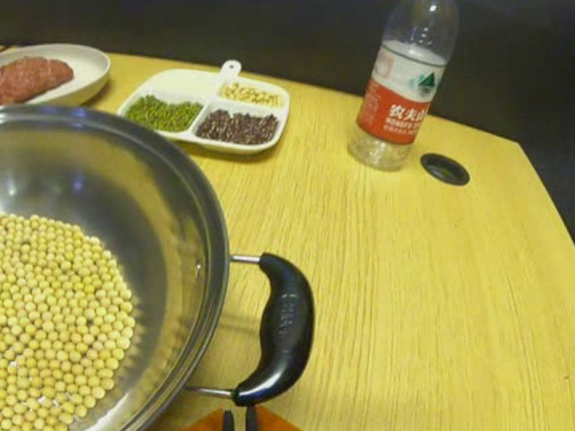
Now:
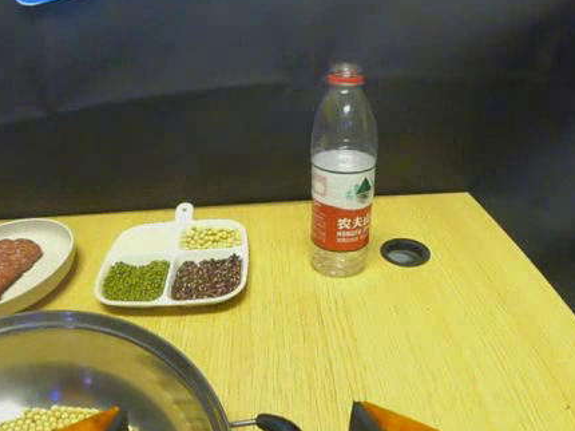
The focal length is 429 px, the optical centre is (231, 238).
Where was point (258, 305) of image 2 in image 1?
[284, 168]
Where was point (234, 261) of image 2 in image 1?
[270, 121]
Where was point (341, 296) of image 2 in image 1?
[371, 185]
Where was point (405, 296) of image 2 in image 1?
[436, 207]
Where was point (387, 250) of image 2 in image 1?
[426, 162]
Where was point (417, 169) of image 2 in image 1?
[476, 103]
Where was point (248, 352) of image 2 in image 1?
[260, 208]
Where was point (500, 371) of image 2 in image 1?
[511, 310]
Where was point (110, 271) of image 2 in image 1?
[138, 101]
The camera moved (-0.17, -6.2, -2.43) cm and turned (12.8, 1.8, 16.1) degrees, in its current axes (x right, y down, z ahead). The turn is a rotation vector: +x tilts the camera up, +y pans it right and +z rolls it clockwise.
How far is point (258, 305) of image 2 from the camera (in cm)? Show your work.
In image 1: (284, 168)
Lens distortion: too large to triangulate
Depth by eye ≈ 39.7 cm
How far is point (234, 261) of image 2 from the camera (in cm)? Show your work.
In image 1: (270, 121)
Lens distortion: too large to triangulate
Depth by eye ≈ 44.2 cm
